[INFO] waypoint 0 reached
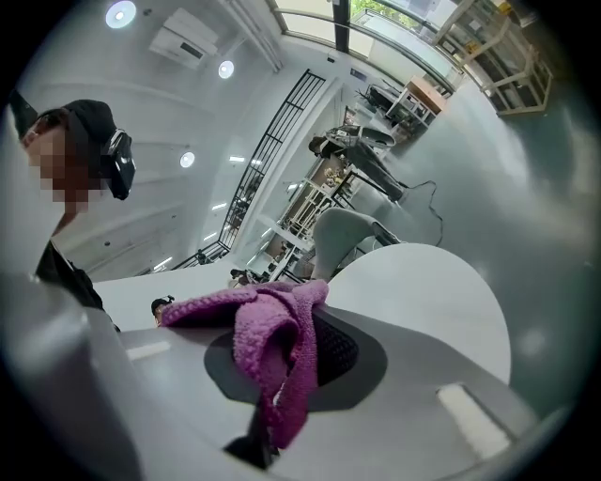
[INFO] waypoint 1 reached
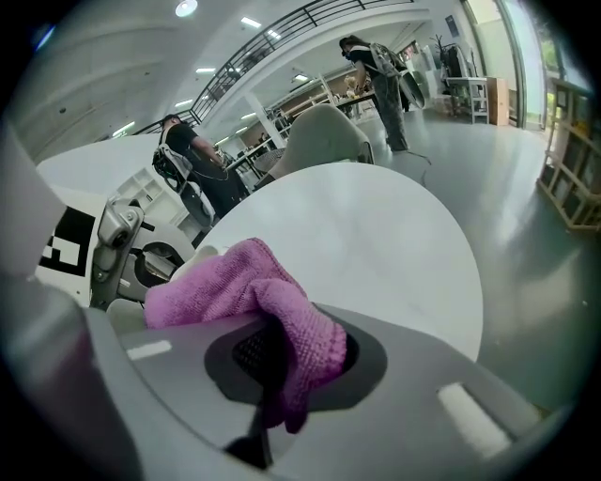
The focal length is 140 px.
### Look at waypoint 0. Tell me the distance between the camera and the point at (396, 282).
22 cm

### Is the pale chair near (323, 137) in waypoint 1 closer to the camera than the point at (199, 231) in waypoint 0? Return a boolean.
True

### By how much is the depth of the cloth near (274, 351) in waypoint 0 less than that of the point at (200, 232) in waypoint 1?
264 cm

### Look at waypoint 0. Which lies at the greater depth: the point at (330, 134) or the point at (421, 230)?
The point at (330, 134)

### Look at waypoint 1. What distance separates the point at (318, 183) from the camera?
26 cm

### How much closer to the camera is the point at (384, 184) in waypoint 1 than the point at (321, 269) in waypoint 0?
68 cm

